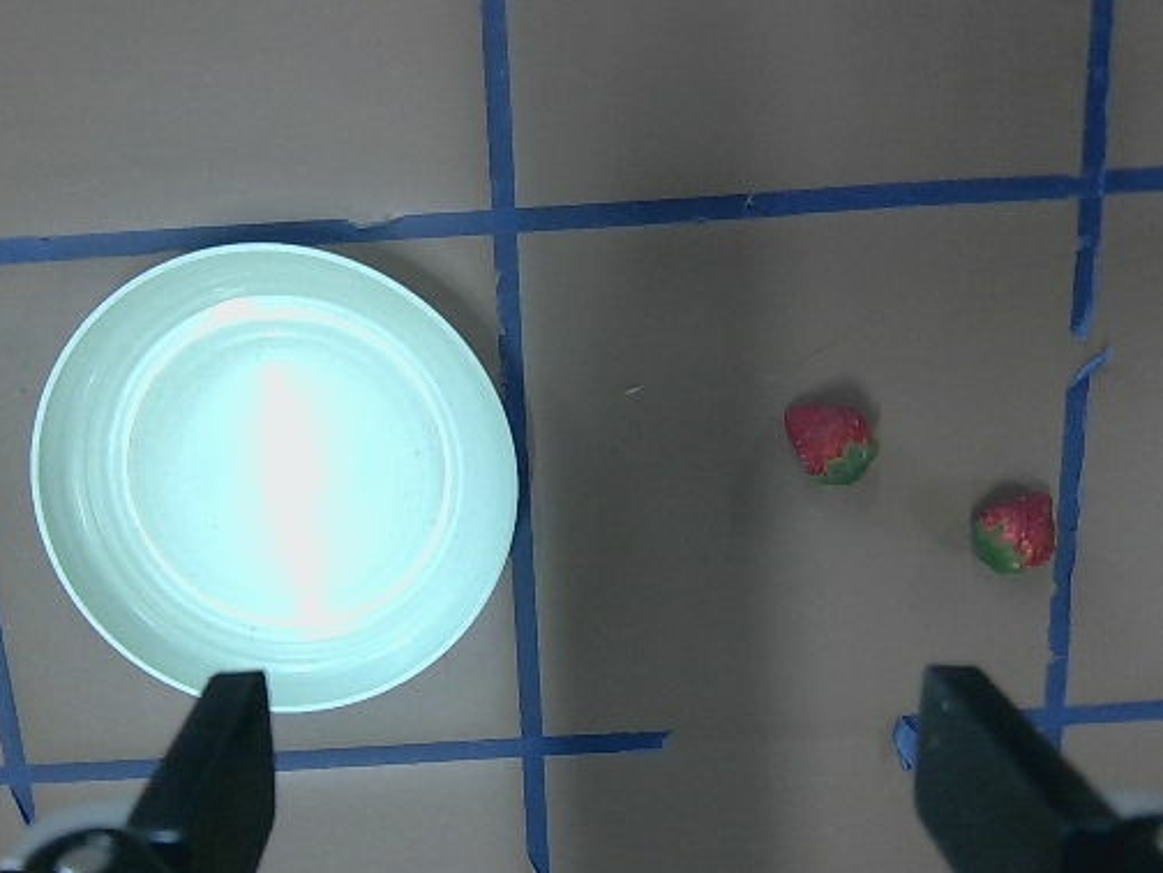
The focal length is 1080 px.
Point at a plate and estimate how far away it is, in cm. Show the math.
Location: (273, 463)
Edges: (35, 425), (513, 525)
Span in pixels = sqrt((513 - 35)^2 + (525 - 425)^2) = 488 px
Real span ≈ 19.9 cm
Depth = focal length * real span / span in pixels = 1080 * 19.9 / 488 = 44.0 cm
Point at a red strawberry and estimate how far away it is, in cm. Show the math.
Location: (831, 437)
Edges: (792, 444), (878, 444)
Span in pixels = 878 - 792 = 86 px
Real span ≈ 3.4 cm
Depth = focal length * real span / span in pixels = 1080 * 3.4 / 86 = 42.7 cm
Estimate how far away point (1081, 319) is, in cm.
45.2
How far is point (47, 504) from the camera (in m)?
0.45
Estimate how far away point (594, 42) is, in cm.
42.5
